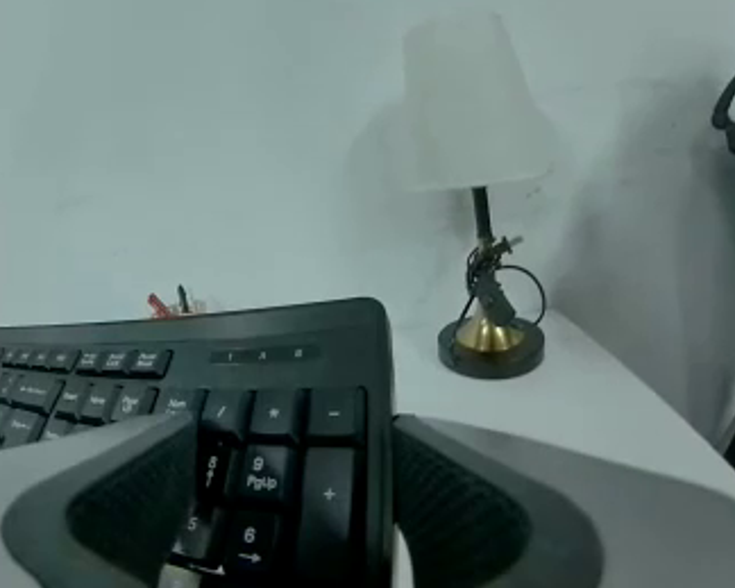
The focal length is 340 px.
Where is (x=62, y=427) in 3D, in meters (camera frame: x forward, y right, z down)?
(0.101, -0.117, 0.059)

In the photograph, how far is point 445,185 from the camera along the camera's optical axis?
32.8 cm

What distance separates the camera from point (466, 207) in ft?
1.596

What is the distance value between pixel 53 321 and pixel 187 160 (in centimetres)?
50.7

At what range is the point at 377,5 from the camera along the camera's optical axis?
0.396m

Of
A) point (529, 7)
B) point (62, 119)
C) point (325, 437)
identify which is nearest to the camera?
point (325, 437)

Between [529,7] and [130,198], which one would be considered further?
[130,198]

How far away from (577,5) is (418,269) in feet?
1.574

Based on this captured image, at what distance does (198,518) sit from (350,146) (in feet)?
1.523

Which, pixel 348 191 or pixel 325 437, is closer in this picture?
pixel 325 437

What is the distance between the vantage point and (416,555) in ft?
0.318

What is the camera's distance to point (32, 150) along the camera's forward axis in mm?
451

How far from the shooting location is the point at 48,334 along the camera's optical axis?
120 millimetres

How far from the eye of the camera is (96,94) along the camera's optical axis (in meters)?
0.423

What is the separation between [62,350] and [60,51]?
715 mm

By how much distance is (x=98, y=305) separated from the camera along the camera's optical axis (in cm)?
54.8

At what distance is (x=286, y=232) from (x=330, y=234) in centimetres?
6.6

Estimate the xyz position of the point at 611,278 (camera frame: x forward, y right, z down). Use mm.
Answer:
(515, 390, -15)

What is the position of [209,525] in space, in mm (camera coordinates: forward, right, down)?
(94, -47, 77)

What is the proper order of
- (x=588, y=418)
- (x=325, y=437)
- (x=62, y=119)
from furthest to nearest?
(x=62, y=119) → (x=588, y=418) → (x=325, y=437)

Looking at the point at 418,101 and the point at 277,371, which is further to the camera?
the point at 418,101

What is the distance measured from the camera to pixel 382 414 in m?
0.116

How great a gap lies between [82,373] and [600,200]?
24.67 inches
